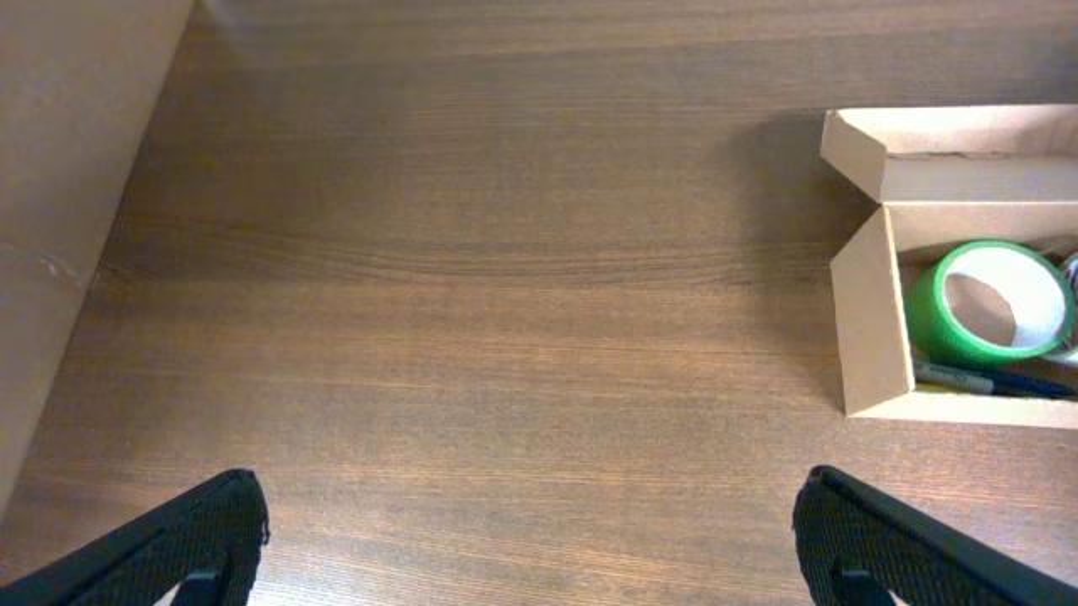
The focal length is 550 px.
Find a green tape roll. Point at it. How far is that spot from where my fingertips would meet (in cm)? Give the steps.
Where the fingertips would meet: pixel (536, 498), depth ~ 9.5 cm
Green tape roll: pixel (994, 261), depth ~ 41.6 cm
Ahead = object depth - fingertip depth = 41.6 - 9.5 = 32.1 cm
Right of the fingertips ~ 35.0 cm
Down from the fingertips ~ -6.7 cm
Total distance = sqrt(ahead**2 + right**2 + down**2) = sqrt(32.1**2 + 35.0**2 + (-6.7)**2) = 48.0 cm
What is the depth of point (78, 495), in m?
0.49
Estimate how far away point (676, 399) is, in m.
0.45
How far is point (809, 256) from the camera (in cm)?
47.4
